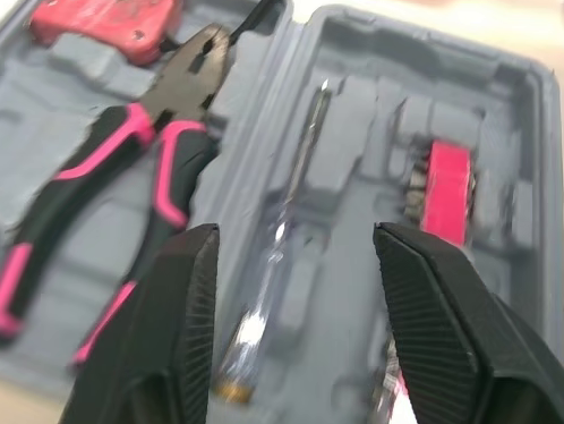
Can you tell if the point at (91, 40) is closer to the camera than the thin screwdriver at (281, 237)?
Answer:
no
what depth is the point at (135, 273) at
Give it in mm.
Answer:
145 millimeters
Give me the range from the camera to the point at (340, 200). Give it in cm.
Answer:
17.4 centimeters
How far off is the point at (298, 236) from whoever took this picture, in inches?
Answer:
6.5 inches
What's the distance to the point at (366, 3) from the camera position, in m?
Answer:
0.250 meters
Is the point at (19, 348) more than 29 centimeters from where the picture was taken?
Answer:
no
